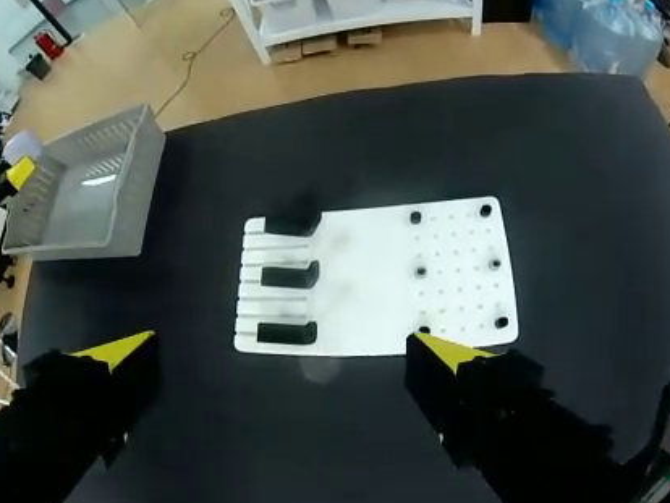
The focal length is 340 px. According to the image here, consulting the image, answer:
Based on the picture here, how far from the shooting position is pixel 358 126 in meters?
0.425

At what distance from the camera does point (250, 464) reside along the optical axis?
1.022ft

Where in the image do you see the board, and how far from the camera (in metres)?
(366,303), 0.343 metres

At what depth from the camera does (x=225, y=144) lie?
461mm

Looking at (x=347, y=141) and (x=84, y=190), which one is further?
(x=84, y=190)

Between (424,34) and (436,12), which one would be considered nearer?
(436,12)

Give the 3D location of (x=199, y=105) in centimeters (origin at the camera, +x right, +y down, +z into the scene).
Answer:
(-71.0, -77.2, 160.1)

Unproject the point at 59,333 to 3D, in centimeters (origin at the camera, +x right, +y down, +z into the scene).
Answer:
(-43.4, 14.8, 40.7)

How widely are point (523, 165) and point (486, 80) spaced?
0.148 m

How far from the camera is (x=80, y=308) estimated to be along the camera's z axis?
1.362 feet

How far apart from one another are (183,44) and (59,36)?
241.7 cm

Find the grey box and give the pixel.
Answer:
(99,188)

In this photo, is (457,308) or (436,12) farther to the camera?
(436,12)

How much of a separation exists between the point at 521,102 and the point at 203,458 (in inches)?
23.57

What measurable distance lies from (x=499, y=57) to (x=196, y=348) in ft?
5.647

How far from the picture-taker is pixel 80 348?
1.286 ft

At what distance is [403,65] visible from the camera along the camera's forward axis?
1.416m

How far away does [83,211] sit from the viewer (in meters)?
0.487

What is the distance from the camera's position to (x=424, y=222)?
359 millimetres
